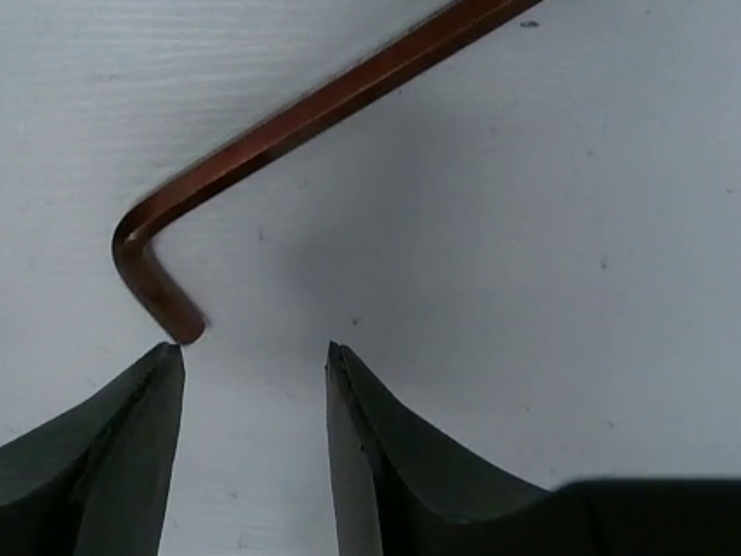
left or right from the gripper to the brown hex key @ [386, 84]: right
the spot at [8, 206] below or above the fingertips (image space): above
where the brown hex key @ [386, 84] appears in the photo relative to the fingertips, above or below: above
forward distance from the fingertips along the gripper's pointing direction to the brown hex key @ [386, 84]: 0.063 meters
